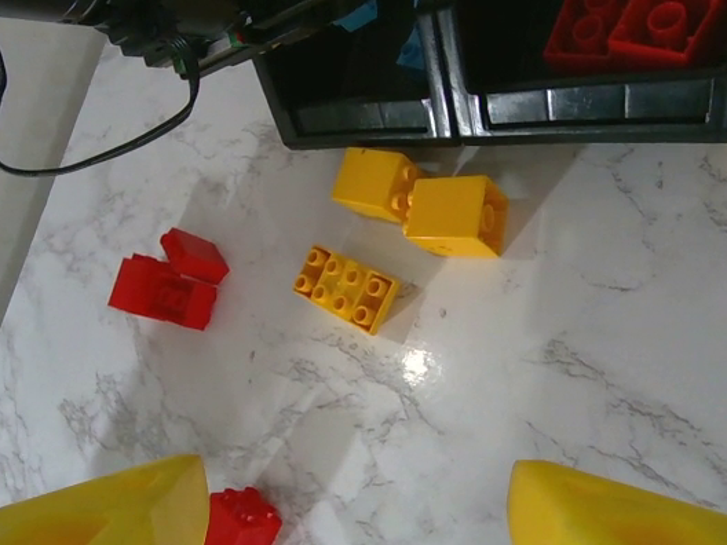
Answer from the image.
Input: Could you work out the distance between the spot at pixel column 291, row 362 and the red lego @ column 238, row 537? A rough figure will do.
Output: They're about 10 centimetres apart.
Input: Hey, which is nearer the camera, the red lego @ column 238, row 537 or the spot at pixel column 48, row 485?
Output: The red lego @ column 238, row 537 is closer.
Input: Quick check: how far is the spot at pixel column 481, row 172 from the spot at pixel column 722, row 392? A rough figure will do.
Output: It comes to 15 centimetres.
